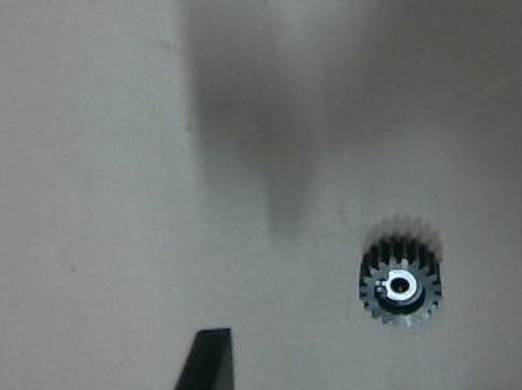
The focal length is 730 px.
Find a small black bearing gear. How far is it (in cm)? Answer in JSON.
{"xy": [400, 270], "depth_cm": 19.3}
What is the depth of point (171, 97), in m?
0.19
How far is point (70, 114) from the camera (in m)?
0.19
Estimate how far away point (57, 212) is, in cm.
20.2
